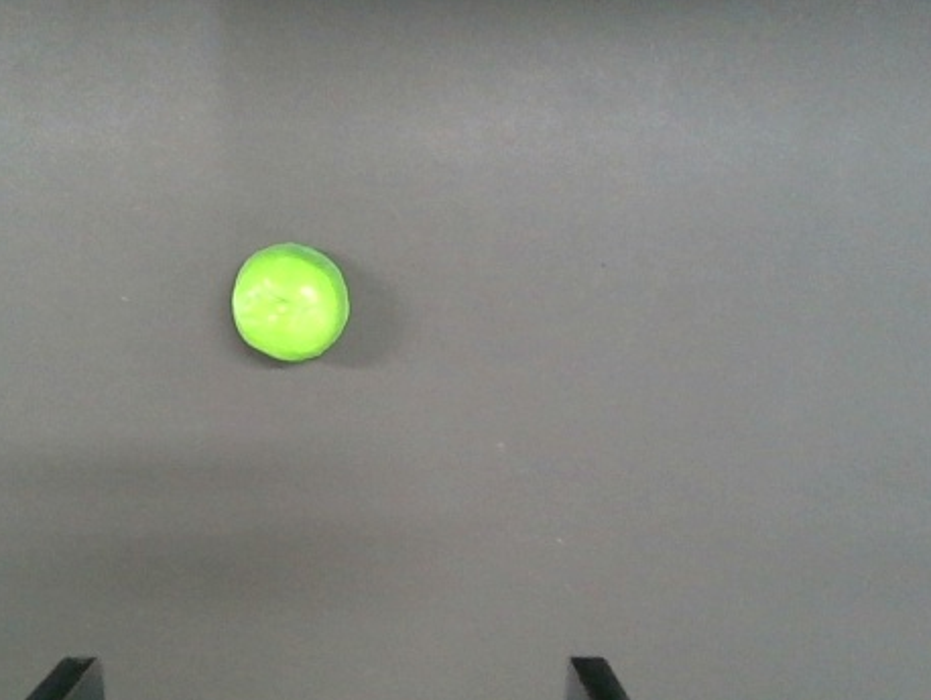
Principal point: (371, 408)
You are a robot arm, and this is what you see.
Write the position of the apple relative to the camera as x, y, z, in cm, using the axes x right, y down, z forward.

-4.9, -6.7, 49.7

